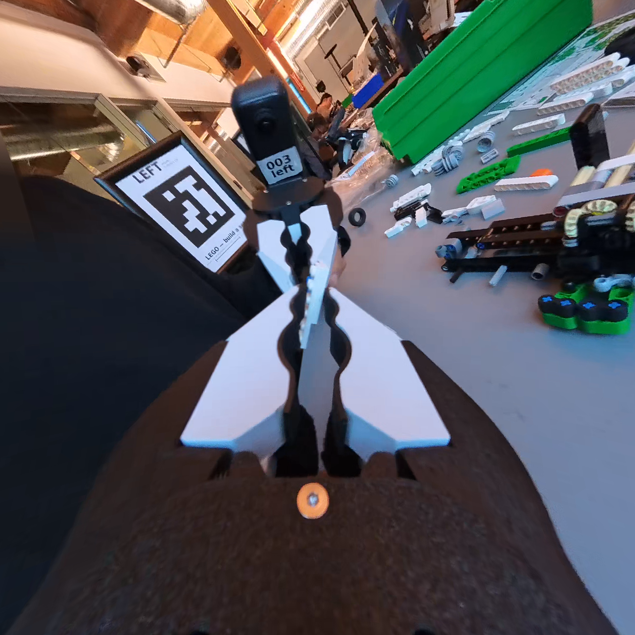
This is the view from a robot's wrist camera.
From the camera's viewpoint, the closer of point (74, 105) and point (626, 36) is point (626, 36).
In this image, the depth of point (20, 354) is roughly 19 cm.
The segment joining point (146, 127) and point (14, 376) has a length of 430 cm.
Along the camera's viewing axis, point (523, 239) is 18 cm out.
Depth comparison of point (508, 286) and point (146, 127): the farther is point (146, 127).
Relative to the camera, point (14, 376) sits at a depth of 19 cm.
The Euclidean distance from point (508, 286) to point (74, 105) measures 457 cm.
